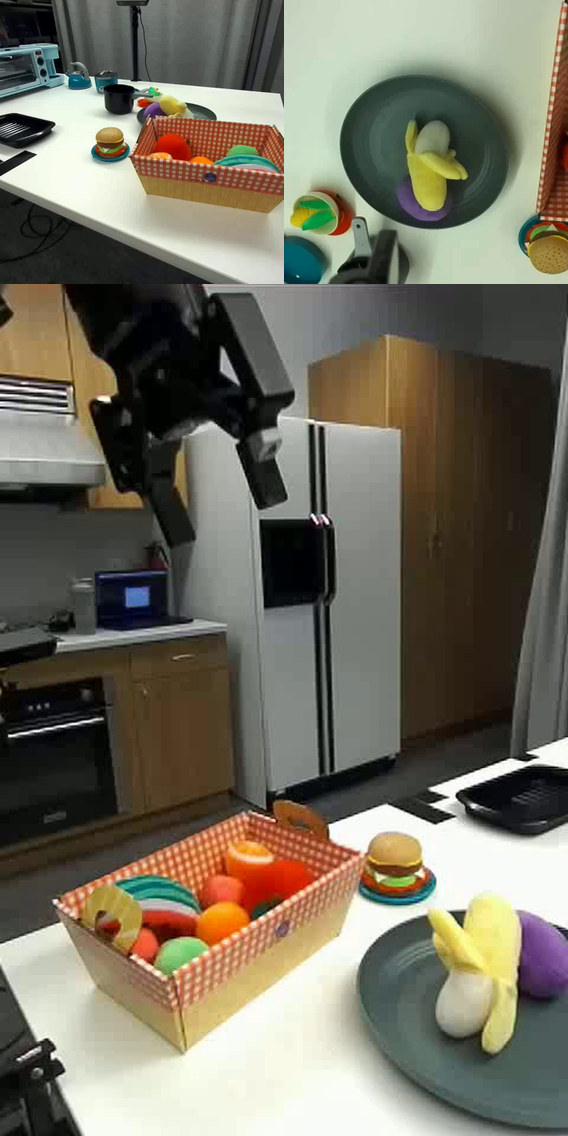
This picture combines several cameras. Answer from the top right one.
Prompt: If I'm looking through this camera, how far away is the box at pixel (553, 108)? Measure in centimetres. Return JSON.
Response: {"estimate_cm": 46.5}

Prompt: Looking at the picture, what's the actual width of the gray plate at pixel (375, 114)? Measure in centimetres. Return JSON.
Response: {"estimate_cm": 26.0}

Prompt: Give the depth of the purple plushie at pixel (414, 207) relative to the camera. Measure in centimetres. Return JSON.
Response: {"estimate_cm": 61.2}

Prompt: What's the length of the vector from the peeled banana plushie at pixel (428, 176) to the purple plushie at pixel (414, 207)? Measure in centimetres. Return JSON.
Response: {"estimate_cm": 7.1}

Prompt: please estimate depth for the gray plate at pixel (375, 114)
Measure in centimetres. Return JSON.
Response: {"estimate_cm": 61.5}

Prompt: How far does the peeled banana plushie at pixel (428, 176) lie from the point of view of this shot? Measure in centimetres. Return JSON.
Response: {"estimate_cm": 56.1}

